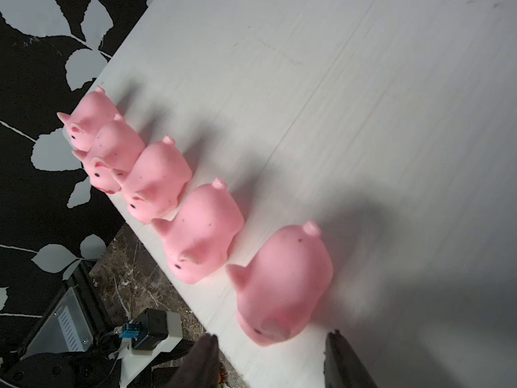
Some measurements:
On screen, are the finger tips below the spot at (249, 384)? No.
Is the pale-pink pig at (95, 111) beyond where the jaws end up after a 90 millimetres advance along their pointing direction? yes
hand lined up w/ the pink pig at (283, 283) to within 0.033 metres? yes
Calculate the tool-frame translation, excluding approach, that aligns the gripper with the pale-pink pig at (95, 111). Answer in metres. The gripper should go 0.136 metres to the left and 0.041 metres up.
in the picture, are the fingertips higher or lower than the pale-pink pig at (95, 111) In the picture, the fingertips appear lower than the pale-pink pig at (95, 111).
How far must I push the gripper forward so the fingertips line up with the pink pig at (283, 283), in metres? The pink pig at (283, 283) is 0.011 metres ahead.
